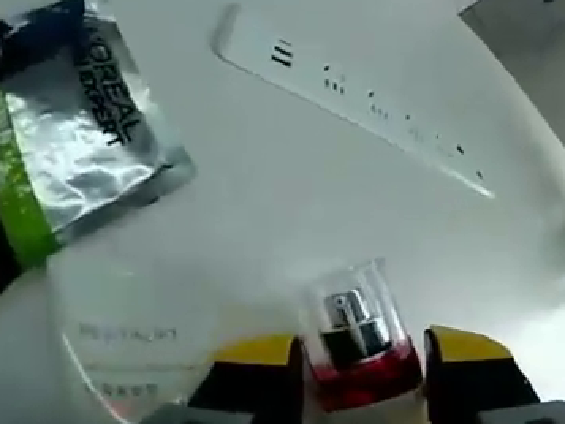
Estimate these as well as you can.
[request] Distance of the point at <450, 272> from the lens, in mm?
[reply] Somewhere near 205 mm.
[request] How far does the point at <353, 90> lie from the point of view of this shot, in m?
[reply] That's 0.226 m.
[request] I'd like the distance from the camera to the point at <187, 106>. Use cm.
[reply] Somewhere near 14.7 cm.
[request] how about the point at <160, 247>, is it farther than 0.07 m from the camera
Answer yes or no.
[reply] Yes
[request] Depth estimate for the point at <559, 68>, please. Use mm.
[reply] 1809 mm, roughly.
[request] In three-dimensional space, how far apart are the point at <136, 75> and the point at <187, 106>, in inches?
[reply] That's roughly 1.2 in.
